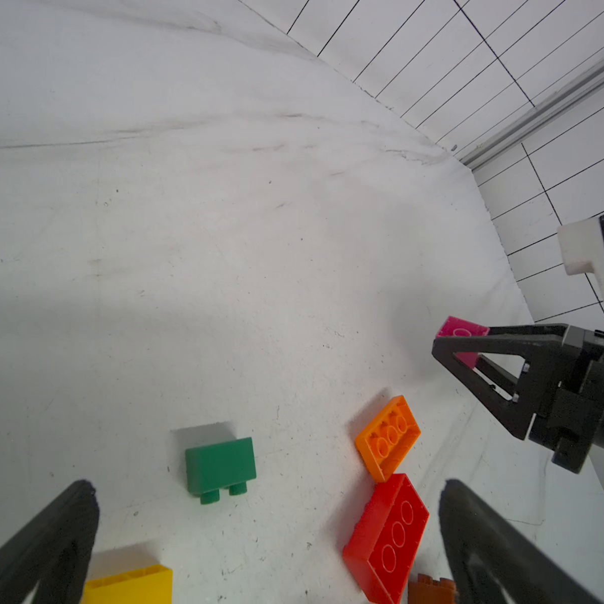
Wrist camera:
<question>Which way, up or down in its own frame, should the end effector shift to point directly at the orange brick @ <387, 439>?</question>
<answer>down</answer>
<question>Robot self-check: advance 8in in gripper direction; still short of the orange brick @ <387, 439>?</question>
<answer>no</answer>
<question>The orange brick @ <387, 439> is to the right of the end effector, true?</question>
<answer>yes</answer>
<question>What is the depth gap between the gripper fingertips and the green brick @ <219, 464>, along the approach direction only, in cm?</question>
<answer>5.2cm</answer>
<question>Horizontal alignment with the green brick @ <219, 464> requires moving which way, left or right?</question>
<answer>left</answer>
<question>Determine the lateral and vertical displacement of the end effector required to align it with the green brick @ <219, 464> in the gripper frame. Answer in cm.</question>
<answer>left 2.2cm, down 5.2cm</answer>
